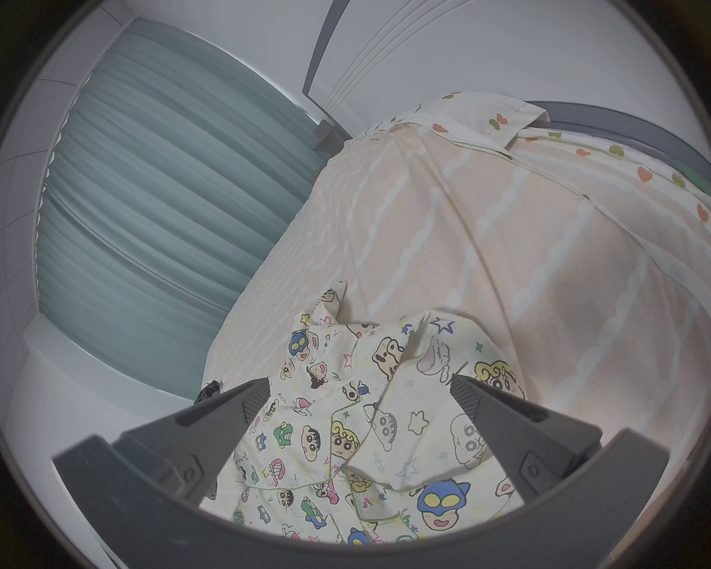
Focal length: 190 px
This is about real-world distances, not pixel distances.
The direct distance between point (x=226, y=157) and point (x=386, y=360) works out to 160.1 cm.
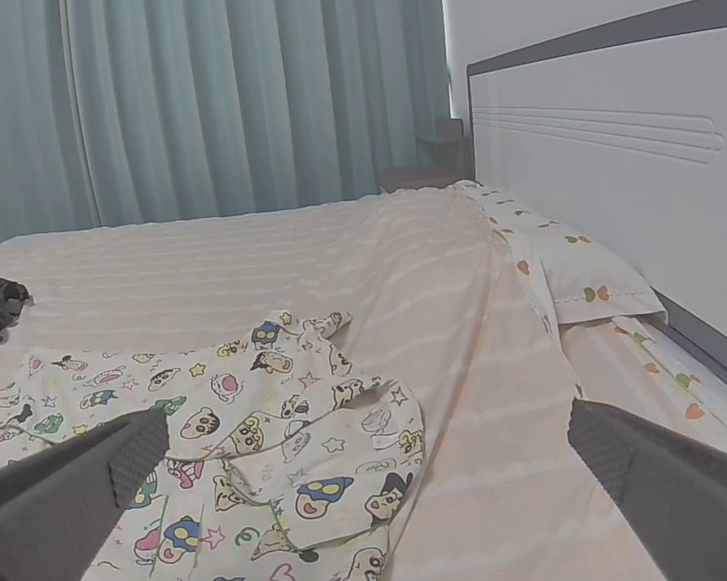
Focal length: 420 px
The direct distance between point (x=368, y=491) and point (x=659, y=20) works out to 68.6 cm.
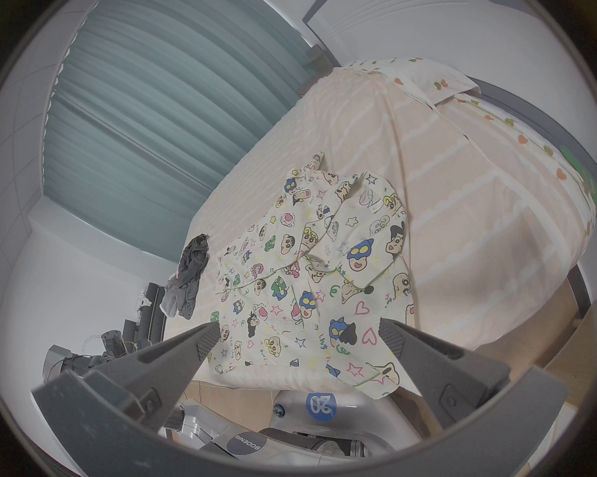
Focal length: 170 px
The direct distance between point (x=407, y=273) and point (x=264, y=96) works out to 169.5 cm.
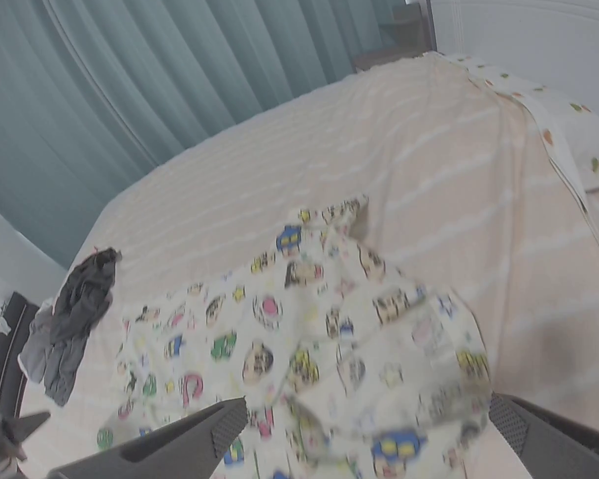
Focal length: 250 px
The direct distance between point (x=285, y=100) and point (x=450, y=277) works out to 148.8 cm.
